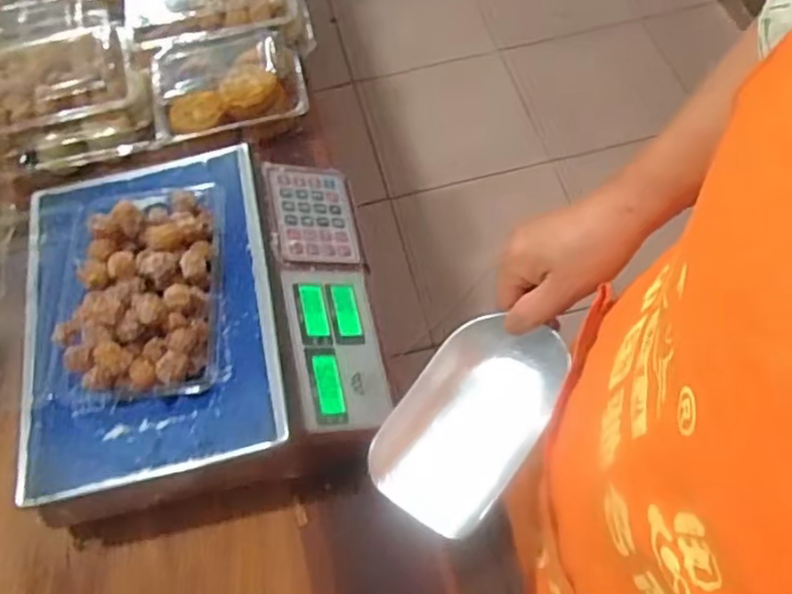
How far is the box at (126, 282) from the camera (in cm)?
60.2
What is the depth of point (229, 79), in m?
0.78
